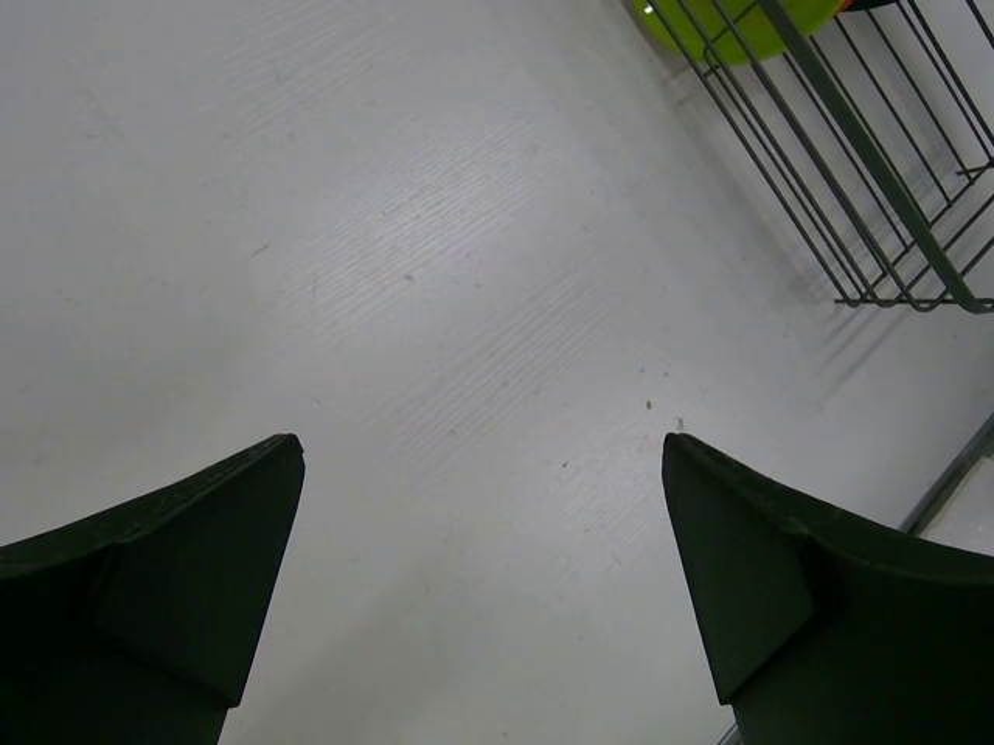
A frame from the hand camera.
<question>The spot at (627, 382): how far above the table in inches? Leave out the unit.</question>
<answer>0.0</answer>
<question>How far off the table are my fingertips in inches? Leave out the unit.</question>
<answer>8.0</answer>
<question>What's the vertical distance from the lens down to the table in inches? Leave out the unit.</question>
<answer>13.7</answer>
